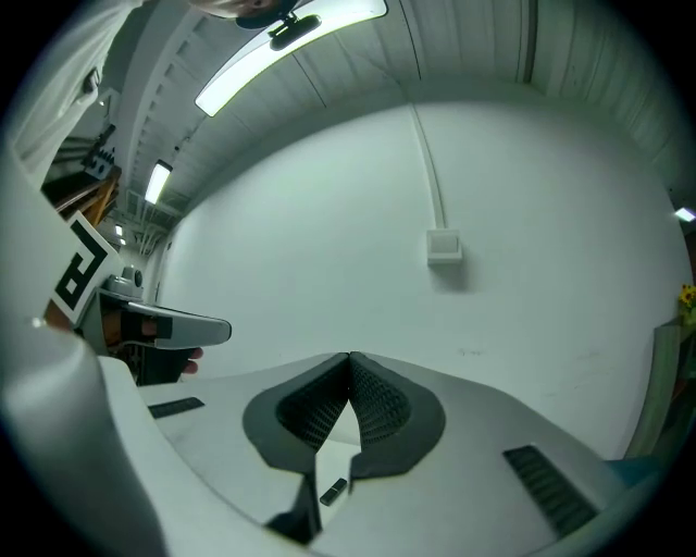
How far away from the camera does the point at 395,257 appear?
471 millimetres

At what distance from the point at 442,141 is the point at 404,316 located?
2.221ft

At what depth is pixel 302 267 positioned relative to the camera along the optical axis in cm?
59.8

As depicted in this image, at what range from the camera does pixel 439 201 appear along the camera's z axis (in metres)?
0.45

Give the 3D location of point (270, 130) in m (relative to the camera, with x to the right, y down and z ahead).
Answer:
(-0.709, -1.321, 1.124)

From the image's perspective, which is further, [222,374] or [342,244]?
[222,374]

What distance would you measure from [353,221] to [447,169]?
15.11 inches

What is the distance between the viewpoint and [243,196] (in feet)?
3.22

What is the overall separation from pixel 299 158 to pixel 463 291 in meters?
1.01

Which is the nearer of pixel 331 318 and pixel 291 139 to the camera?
pixel 331 318

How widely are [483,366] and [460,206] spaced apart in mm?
454

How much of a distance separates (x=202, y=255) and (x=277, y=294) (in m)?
1.04

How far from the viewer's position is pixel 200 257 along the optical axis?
1.09 m

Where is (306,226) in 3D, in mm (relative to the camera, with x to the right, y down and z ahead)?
(-170, -195, 641)

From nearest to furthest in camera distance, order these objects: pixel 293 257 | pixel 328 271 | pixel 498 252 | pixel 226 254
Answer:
1. pixel 498 252
2. pixel 328 271
3. pixel 293 257
4. pixel 226 254

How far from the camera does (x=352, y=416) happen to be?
1.309 ft

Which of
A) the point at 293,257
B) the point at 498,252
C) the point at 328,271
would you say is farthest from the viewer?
the point at 293,257

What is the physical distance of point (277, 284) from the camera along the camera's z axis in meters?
0.63

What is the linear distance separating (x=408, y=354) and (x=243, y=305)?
726 mm

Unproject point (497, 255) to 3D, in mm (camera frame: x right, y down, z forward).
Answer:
(408, -54, 357)

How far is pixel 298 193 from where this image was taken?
72.0 cm

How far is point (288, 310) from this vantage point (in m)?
0.58

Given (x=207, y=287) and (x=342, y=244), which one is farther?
(x=207, y=287)
